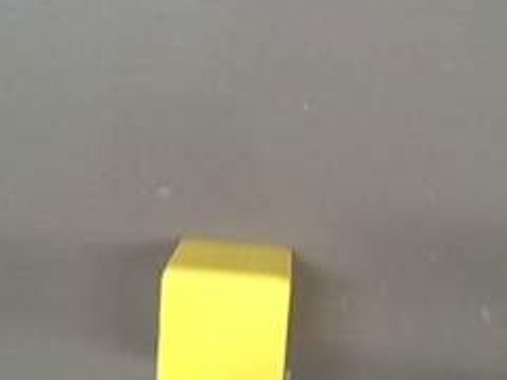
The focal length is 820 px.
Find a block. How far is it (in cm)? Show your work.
Location: (224, 290)
Endpoints: (159, 315), (287, 325)
Apparent size = √((287 − 159)² + (325 − 315)²) = 128 px
True size ≈ 5.0 cm
Depth = focal length × true size / apparent size = 820 × 5.0 / 128 = 32.0 cm
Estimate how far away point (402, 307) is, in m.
0.362
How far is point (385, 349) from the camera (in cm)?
36.5
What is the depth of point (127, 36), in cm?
35.3
